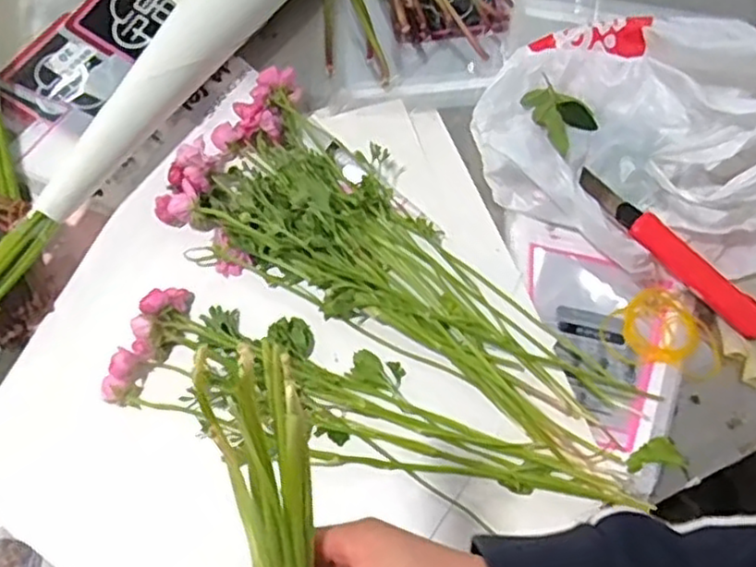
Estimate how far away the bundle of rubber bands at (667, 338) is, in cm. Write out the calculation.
Opposite edges: (632, 298), (707, 378)
Real size ≈ 9.7 cm
Size in pixels = √((707 − 632)² + (378 − 298)²) = 110 px
Focal length ≈ 700 px
Depth = focal length × real size / size in pixels = 700 × 9.7 / 110 = 61.7 cm
